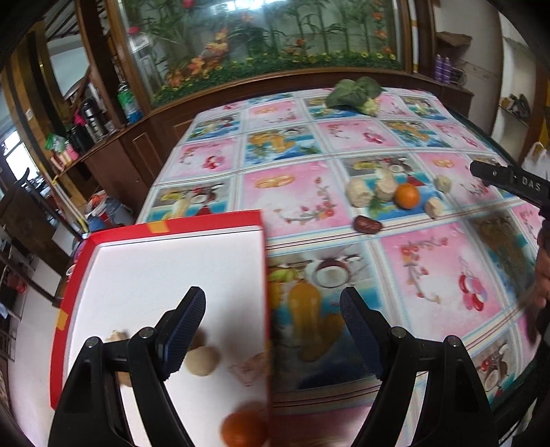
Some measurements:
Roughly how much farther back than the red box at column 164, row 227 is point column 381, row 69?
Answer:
69.8 cm.
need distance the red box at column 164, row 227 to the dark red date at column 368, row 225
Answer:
21.8 cm.
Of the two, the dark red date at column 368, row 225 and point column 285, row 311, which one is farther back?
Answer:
The dark red date at column 368, row 225.
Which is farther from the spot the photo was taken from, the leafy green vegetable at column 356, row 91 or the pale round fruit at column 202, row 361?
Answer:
The leafy green vegetable.
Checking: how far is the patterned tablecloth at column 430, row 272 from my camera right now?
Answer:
16.0 cm.
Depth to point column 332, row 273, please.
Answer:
18.3 cm.
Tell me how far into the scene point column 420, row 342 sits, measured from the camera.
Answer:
6.3 cm.
